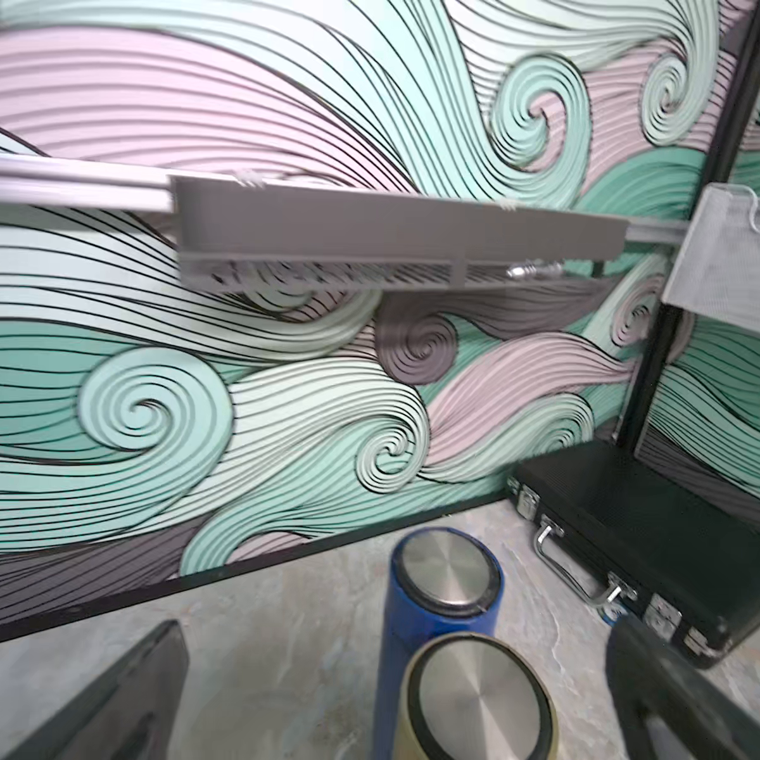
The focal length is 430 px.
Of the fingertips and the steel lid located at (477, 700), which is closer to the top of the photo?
The fingertips are closer to the top edge than the steel lid located at (477, 700).
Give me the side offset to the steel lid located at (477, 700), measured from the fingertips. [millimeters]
Measured left/right from the fingertips, the steel lid located at (477, 700) sits 33 mm right.
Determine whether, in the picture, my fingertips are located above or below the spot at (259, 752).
In the picture, the fingertips are above the spot at (259, 752).
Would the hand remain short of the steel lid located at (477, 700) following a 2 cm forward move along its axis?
yep
